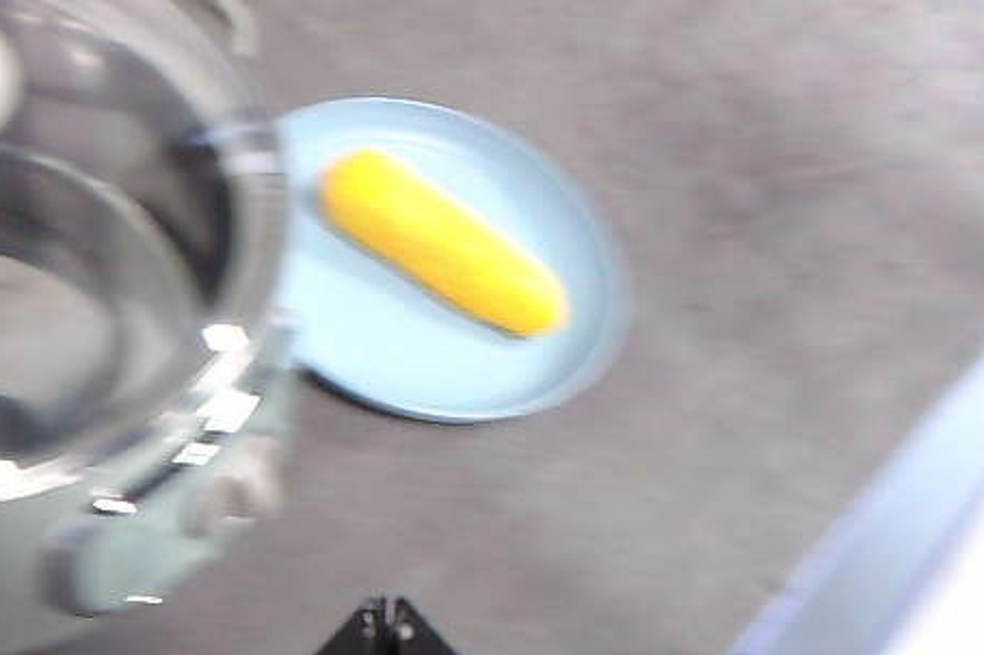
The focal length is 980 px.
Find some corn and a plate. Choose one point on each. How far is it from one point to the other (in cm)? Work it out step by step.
Corn: at (377, 199), depth ≈ 47.1 cm
Plate: at (381, 340), depth ≈ 46.7 cm
Difference in the image plane ≈ 6.8 cm
Depth difference = 47.1 − 46.7 = 0.4 cm
Distance = √(difference in the image plane² + depth difference²) = √(6.8² + 0.4²) = 6.8 cm
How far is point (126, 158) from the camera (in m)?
0.39
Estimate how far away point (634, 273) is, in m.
0.54
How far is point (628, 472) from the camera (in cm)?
46.8
